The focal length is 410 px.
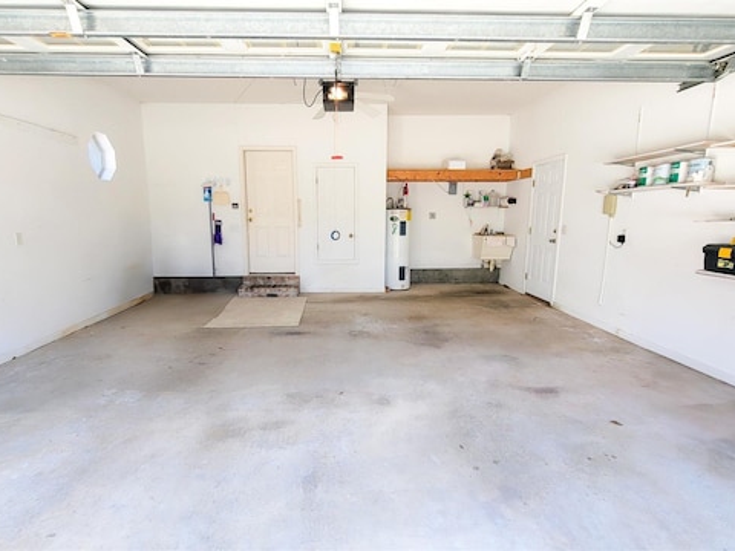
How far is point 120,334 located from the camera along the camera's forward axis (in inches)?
175

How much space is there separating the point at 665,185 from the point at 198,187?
6.03 meters

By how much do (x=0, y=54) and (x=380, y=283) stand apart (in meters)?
5.24

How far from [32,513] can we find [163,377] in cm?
156

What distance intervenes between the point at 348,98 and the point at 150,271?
14.2 ft

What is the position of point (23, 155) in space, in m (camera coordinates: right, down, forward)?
(-3.32, -1.16, 3.75)

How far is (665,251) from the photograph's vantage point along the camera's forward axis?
3977 millimetres

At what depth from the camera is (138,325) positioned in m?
4.80

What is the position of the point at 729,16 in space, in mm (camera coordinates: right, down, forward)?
(2219, -1599, 2629)

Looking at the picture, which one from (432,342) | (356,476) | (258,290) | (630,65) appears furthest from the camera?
(258,290)

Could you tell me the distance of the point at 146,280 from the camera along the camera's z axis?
20.6 ft

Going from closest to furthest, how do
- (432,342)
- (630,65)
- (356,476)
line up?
(356,476)
(630,65)
(432,342)

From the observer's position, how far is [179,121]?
6.26 meters

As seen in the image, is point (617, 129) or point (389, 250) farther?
point (389, 250)

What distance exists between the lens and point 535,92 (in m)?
5.77

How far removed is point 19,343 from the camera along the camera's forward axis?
3.73 metres

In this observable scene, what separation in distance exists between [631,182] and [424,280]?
386 centimetres

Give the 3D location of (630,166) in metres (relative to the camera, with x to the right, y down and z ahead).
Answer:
(2.75, -1.15, 4.44)

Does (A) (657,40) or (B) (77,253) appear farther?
(B) (77,253)

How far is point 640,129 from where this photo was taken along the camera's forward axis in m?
4.27

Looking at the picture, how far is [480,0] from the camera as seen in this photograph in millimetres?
2390

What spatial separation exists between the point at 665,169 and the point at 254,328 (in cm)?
438

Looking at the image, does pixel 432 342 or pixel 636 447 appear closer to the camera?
pixel 636 447
